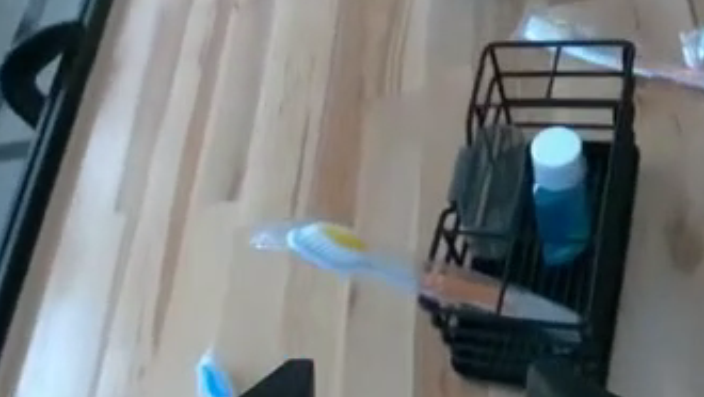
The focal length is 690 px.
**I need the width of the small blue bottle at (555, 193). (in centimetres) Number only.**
2.5

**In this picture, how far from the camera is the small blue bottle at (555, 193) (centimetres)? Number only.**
33.1

